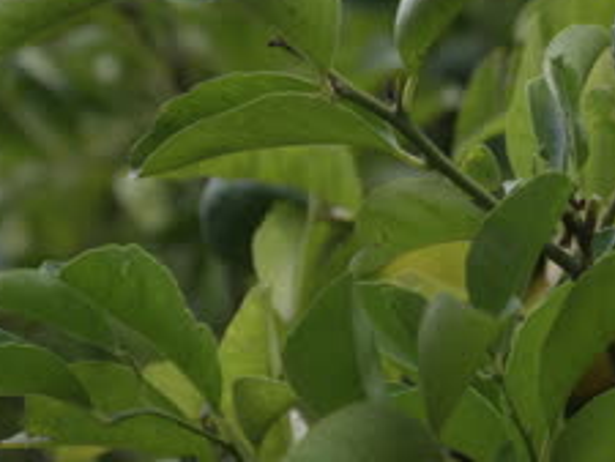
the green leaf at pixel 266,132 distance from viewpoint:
70.0 cm
